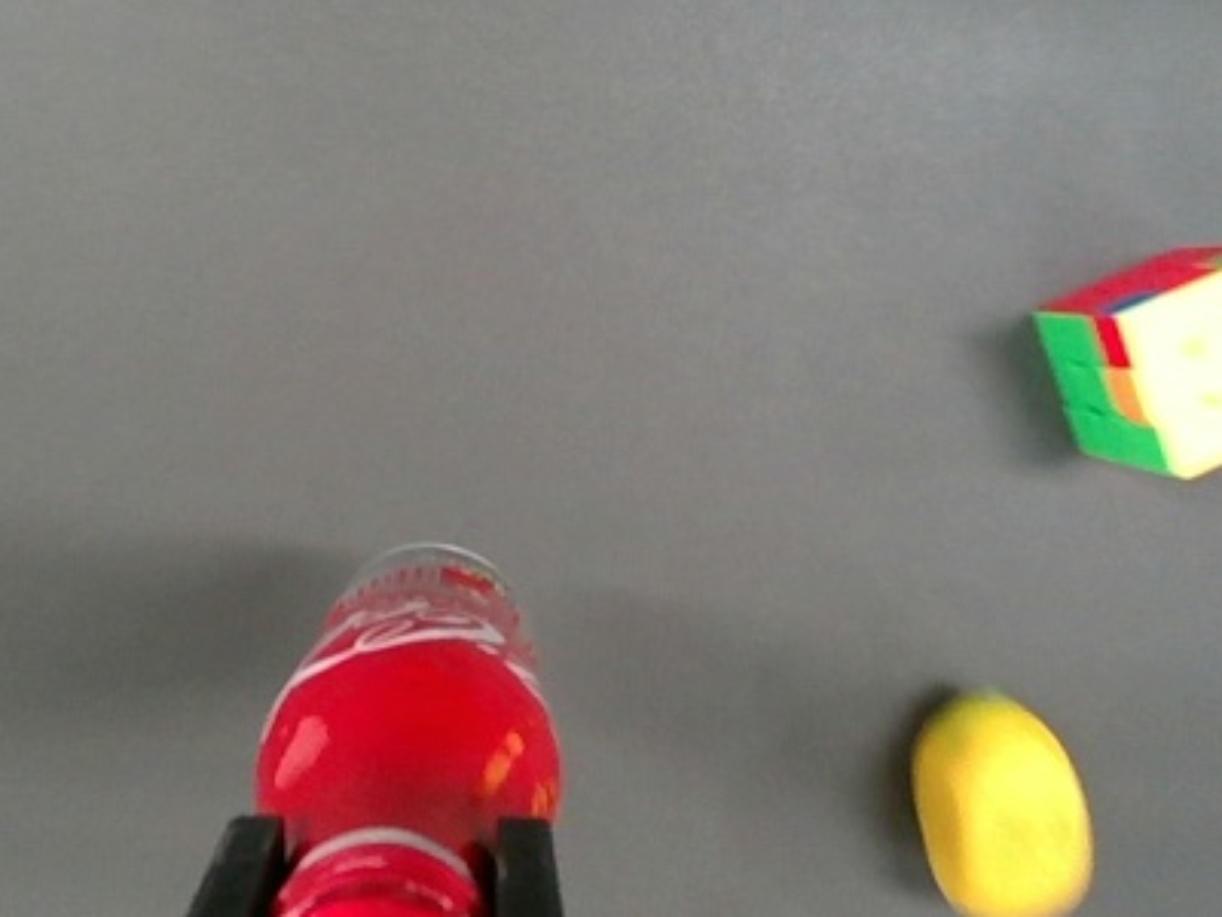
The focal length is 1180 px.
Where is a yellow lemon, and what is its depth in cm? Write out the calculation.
Position in the image: (1000, 808)
Endpoints: (921, 830), (1084, 790)
Size in the image = √((1084 - 921)² + (830 - 790)²) = 168 px
True size ≈ 5.4 cm
Distance = focal length · true size / size in the image = 1180 · 5.4 / 168 = 37.9 cm
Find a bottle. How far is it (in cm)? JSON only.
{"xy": [398, 753], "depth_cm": 16.5}
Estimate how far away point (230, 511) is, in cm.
40.7
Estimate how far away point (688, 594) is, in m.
0.415
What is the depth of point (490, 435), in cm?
40.4
